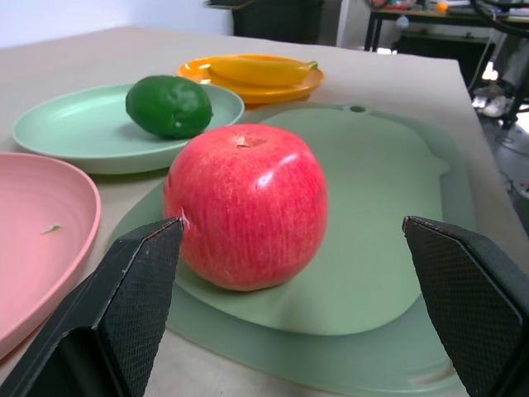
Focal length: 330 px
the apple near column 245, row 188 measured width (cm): 7
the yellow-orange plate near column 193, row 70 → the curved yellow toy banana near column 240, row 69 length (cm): 7
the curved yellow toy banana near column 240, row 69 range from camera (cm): 44
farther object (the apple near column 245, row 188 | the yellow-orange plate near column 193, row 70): yellow-orange plate
